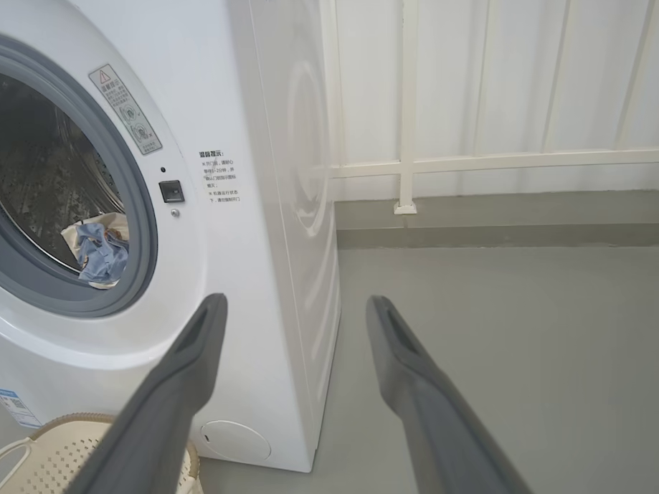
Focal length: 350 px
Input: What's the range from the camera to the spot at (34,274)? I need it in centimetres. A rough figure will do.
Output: That's 46 cm.
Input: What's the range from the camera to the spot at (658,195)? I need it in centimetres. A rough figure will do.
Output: That's 125 cm.
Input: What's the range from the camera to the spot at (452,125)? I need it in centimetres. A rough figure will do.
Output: That's 124 cm.
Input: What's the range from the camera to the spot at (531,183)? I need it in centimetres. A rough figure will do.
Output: That's 133 cm.
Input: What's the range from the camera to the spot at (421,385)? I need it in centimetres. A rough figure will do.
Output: That's 8 cm.
